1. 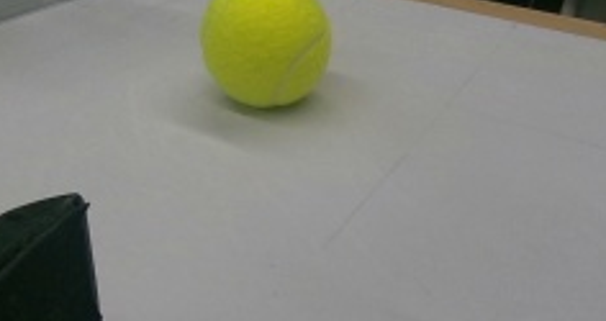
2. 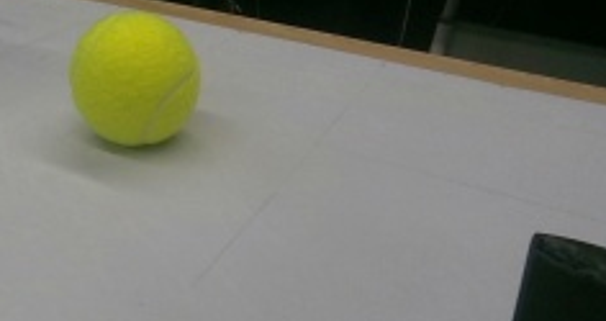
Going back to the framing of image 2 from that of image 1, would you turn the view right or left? Right.
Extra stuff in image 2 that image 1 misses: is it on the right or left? Right.
